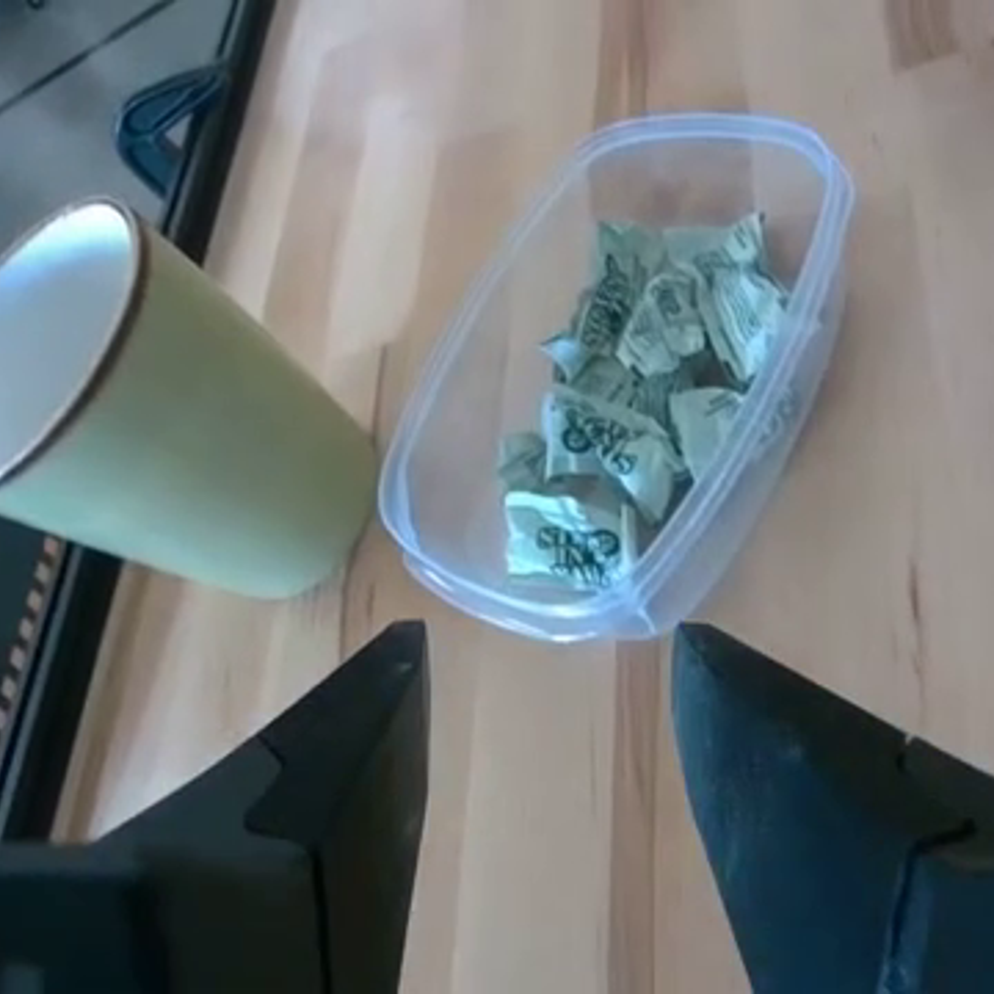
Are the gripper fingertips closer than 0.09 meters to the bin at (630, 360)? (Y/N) N
